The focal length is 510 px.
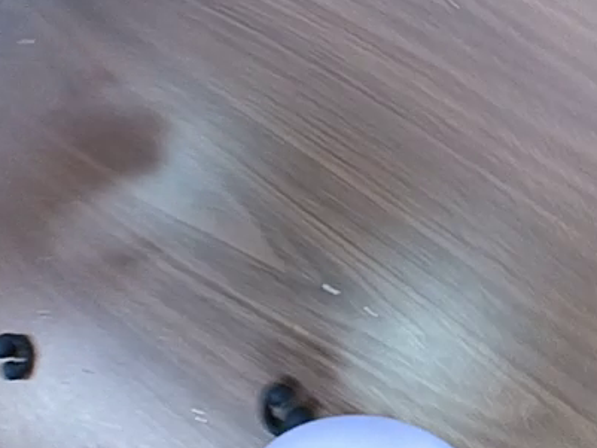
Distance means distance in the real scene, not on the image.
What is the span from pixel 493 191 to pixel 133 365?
0.21 meters

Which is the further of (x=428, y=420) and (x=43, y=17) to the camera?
(x=43, y=17)

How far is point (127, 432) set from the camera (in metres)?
0.24

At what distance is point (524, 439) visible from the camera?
0.21 metres

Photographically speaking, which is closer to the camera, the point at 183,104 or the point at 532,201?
the point at 532,201

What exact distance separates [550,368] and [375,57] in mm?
195

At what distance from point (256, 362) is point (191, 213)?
0.09 metres

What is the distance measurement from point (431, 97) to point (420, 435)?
22.0 centimetres

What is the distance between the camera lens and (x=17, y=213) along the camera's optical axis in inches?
10.98

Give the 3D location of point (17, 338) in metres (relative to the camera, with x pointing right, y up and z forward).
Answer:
(-0.161, -0.064, 0.253)

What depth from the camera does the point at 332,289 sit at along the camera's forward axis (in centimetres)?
24.5

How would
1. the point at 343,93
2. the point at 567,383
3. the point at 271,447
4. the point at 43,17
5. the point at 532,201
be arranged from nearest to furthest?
1. the point at 271,447
2. the point at 567,383
3. the point at 532,201
4. the point at 343,93
5. the point at 43,17

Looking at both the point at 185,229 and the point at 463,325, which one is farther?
the point at 185,229

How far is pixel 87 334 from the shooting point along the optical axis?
25.3cm

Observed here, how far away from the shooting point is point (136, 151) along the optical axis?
280 mm

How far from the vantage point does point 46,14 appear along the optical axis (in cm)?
32.5

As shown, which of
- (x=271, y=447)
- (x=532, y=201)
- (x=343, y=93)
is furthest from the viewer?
(x=343, y=93)

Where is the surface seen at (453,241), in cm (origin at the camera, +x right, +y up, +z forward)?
(7.7, -0.9, 24.4)

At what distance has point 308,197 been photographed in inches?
10.21

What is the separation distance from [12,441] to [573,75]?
39.3 cm

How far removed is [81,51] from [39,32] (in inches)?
2.01

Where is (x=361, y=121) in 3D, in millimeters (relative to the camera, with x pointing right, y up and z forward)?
(33, 56, 268)

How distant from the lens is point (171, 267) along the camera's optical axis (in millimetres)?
258
